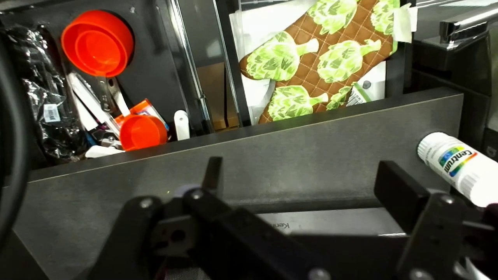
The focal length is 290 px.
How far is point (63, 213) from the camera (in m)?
0.45
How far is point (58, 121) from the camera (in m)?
0.48
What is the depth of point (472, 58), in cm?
39.1
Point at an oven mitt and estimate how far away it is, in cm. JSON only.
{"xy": [319, 55], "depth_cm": 44.4}
